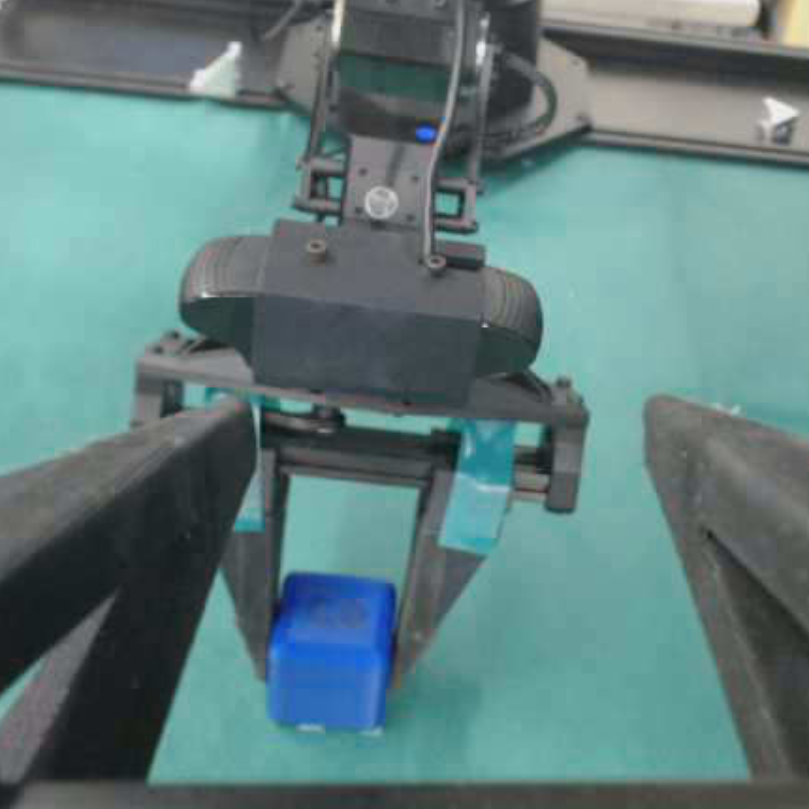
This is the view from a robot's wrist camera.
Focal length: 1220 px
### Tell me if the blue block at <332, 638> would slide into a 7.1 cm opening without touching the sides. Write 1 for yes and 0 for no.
1

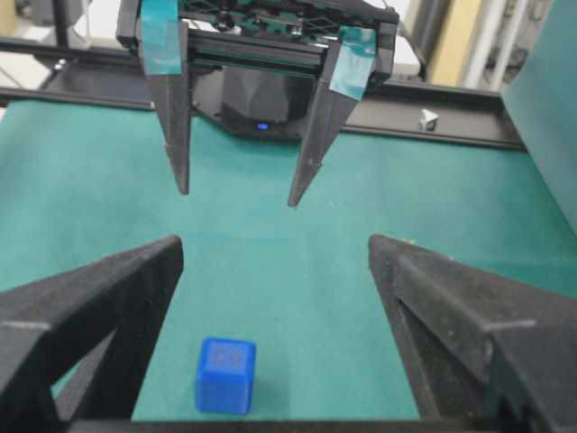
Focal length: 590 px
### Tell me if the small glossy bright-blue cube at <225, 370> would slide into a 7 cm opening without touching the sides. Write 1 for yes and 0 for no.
1

